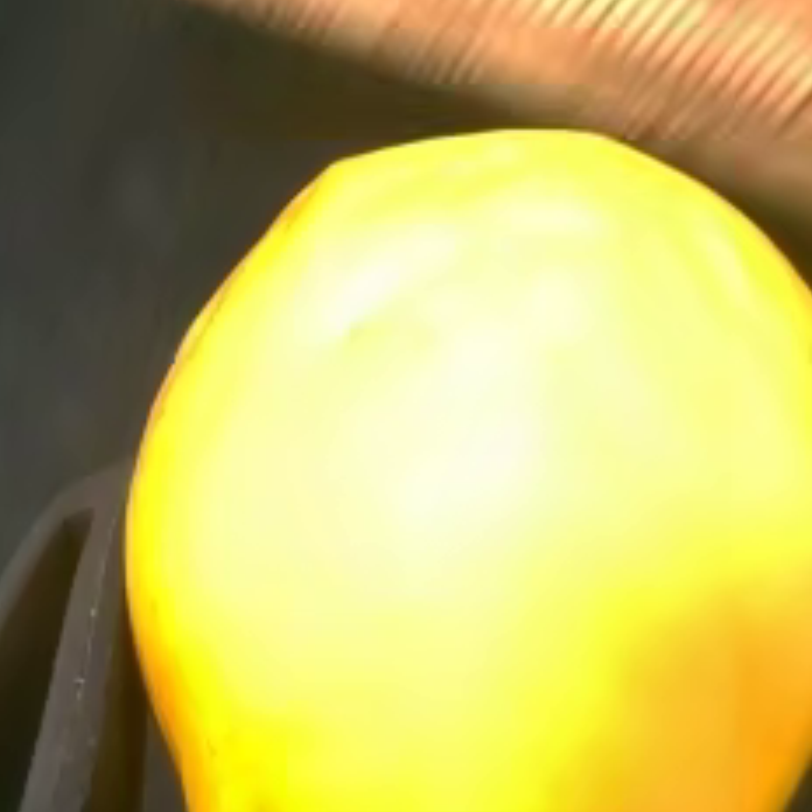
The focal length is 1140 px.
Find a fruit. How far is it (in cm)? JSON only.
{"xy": [502, 631], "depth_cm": 7.3}
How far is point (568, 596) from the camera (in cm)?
7.4
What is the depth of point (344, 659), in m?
0.07
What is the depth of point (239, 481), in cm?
8.3
